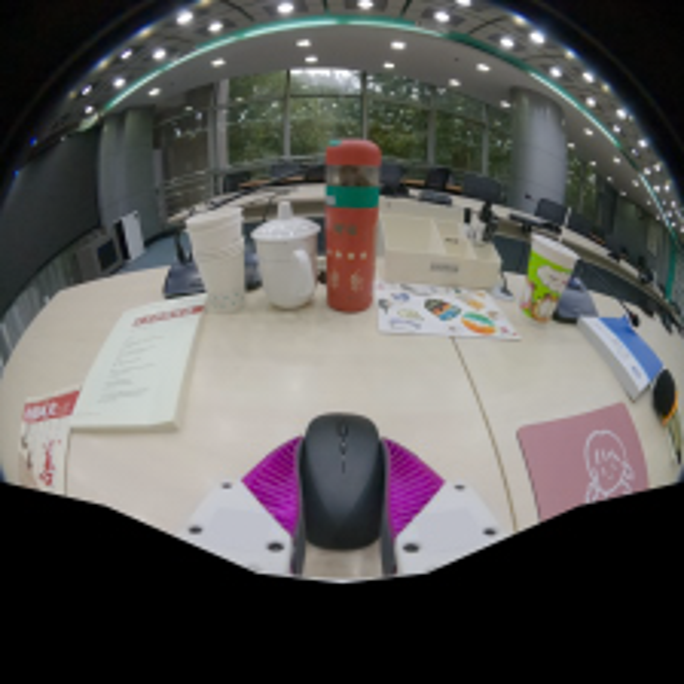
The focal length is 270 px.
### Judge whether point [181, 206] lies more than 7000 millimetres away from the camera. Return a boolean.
false

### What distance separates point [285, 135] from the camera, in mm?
3550 millimetres

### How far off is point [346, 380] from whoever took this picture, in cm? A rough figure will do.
26 centimetres

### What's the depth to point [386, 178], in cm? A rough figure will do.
218 centimetres

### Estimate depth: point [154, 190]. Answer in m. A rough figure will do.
3.41 metres

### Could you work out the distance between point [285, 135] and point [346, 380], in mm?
4995 millimetres

